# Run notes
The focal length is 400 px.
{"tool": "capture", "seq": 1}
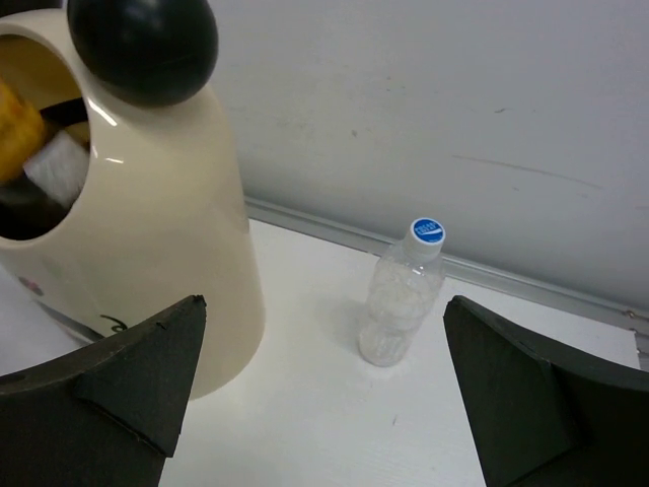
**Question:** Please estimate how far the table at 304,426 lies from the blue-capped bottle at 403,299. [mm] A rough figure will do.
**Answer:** 179 mm.

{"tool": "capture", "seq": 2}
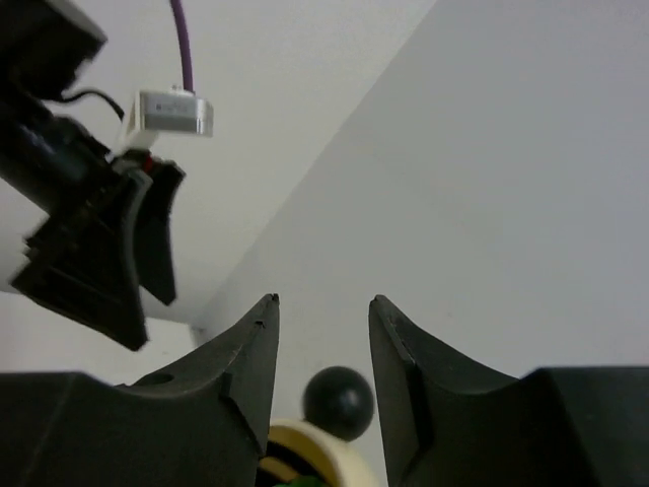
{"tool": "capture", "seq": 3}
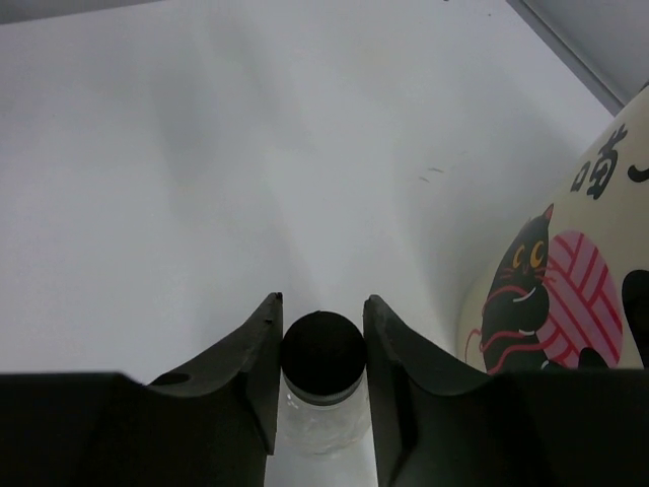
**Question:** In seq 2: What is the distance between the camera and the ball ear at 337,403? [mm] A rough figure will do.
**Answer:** 369 mm.

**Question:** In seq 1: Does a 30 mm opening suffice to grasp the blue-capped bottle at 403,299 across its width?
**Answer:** No.

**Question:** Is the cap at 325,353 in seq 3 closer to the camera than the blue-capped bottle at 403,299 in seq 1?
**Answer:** Yes.

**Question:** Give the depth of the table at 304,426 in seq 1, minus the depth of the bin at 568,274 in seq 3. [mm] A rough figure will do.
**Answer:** 256 mm.

